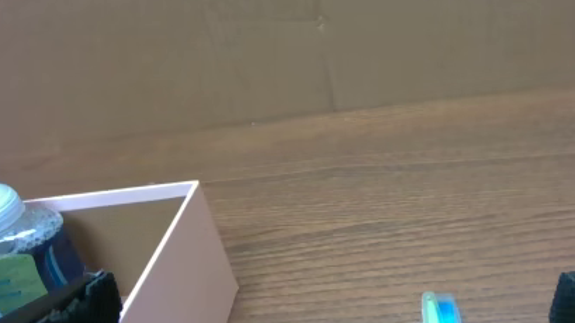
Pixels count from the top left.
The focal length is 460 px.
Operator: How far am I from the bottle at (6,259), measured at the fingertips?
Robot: 0.298 meters from the fingertips.
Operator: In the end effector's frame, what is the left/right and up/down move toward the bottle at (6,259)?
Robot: You'd move 0.214 meters left and 0.129 meters down.
